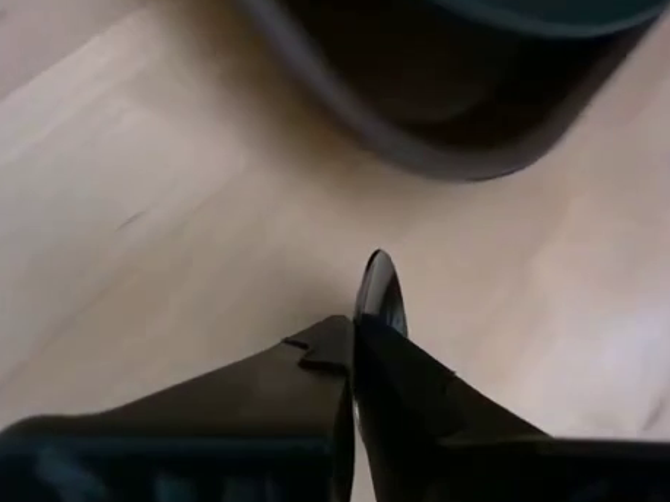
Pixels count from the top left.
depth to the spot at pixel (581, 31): 5.5 in.
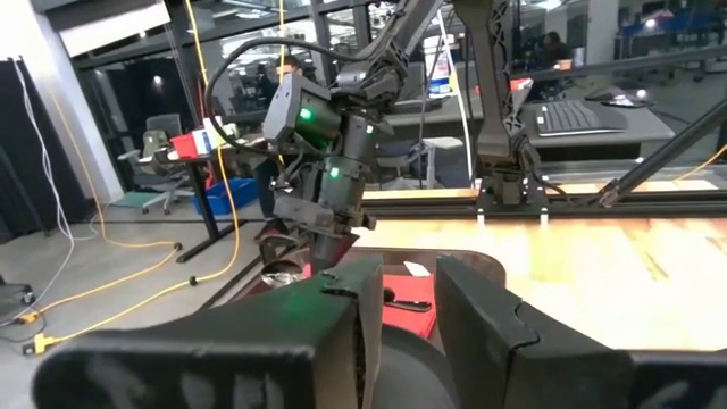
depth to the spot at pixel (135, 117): 184.1 in.
